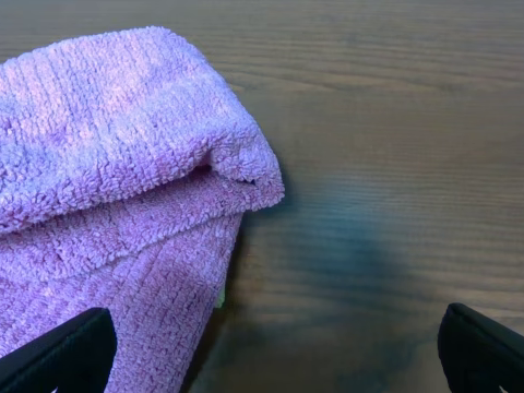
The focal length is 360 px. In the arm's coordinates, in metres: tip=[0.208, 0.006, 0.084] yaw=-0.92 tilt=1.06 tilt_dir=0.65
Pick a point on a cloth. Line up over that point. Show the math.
Cloth: at (82, 186)
Where the gripper would land: (269, 374)
Gap right in the picture ≈ -0.077 m
Gap up in the picture ≈ 0.059 m
Picture right, in the arm's axes = (cos(yaw), sin(yaw)) = (cos(-0.92), sin(-0.92)) = (0.606, -0.796)
Picture up, in the arm's axes = (-sin(yaw), cos(yaw)) = (0.796, 0.606)
Move = gap right × picture right + gap up × picture up = -0.077 × (0.606, -0.796) + 0.059 × (0.796, 0.606) = (0.000, 0.097) m
Target = tip + move = (0.208, 0.006) + (0.000, 0.097) = (0.208, 0.103) m
Distance to move = √(0.000² + 0.097²) = 0.097 m
Lined up to begin with (within 0.02 m)? 0.097 ≥ 0.02, so no
